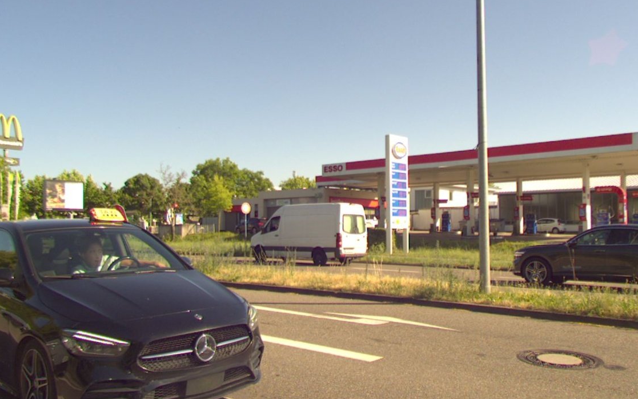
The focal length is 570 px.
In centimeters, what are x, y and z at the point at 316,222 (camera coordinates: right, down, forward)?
(-10, 96, 2400)

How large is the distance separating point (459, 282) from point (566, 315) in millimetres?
2365

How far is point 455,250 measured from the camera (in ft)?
110

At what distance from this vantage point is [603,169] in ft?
135

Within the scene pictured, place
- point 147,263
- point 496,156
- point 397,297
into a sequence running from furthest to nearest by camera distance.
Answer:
point 496,156
point 397,297
point 147,263

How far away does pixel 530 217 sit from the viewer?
4664 centimetres

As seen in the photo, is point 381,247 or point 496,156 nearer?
point 381,247

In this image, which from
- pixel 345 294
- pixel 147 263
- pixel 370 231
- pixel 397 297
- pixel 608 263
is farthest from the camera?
pixel 370 231

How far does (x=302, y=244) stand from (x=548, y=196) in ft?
132

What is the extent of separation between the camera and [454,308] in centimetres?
919

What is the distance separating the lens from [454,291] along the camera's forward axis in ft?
33.2

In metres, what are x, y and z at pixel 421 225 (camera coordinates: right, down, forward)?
(12.06, 2.97, 66.72)

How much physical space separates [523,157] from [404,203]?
860 cm

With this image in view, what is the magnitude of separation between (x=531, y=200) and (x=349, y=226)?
2894cm

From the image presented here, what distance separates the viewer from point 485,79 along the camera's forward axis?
9900 mm

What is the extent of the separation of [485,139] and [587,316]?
3.30 meters

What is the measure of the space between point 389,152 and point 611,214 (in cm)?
1487

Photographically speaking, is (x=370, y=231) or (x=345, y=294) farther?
(x=370, y=231)

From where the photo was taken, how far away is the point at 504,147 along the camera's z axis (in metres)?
35.6

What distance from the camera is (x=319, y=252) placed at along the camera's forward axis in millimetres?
23770

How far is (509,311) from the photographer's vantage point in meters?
8.70

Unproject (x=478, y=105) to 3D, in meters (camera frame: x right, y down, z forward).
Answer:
(2.77, -1.57, 9.84)

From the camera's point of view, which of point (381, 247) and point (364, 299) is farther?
point (381, 247)
